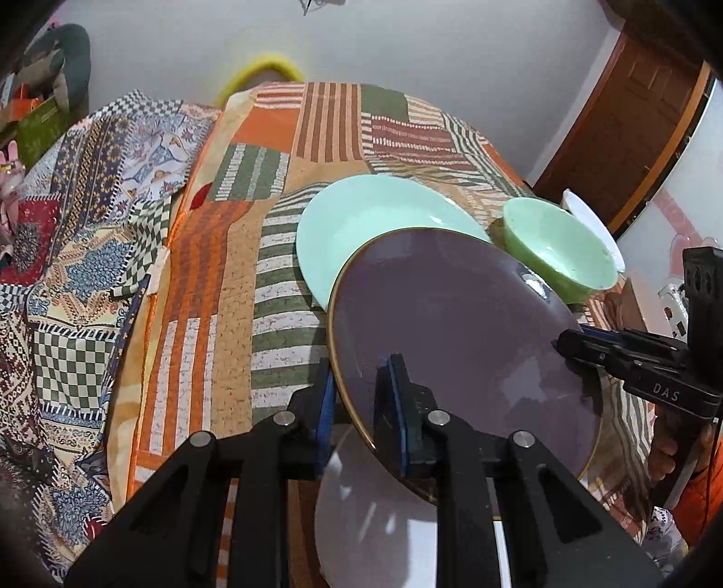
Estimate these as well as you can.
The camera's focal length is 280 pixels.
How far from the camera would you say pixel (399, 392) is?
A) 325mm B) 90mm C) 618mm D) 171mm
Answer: B
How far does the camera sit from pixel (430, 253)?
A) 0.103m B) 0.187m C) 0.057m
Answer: B
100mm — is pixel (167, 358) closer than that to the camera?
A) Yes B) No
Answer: B
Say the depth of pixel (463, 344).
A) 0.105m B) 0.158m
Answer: B
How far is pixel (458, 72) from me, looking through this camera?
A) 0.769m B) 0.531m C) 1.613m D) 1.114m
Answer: D
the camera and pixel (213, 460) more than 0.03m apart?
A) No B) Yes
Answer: B
